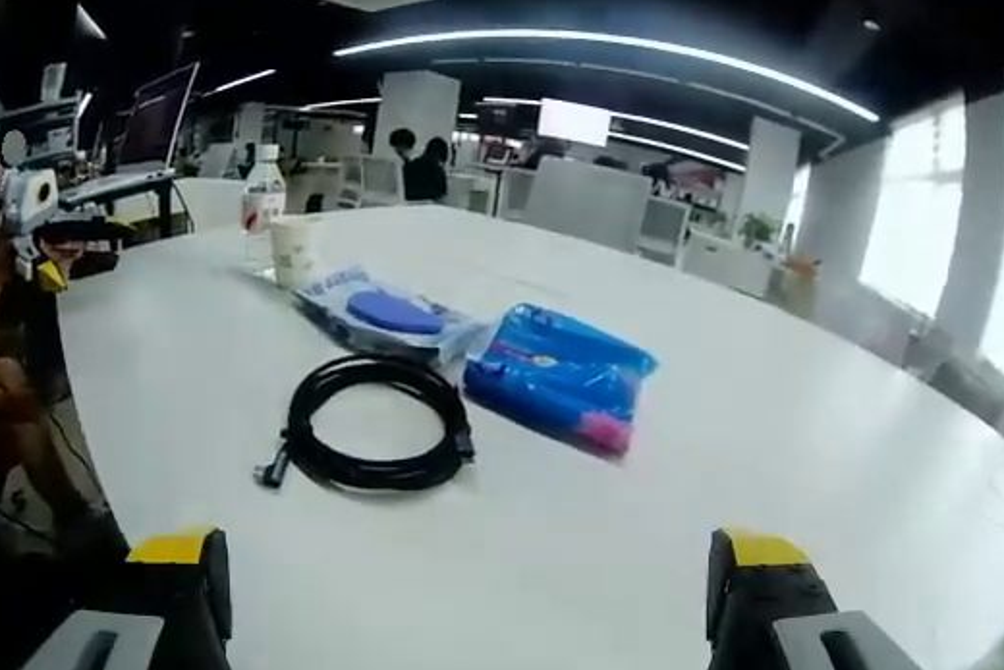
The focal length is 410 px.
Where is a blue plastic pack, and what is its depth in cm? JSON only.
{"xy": [549, 371], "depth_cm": 29.7}
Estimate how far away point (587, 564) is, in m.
0.185
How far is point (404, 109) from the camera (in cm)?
453.3
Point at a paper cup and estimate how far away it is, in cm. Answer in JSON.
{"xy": [292, 232], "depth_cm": 43.0}
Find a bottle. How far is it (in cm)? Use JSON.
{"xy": [265, 184], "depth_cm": 44.9}
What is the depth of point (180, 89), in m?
0.585
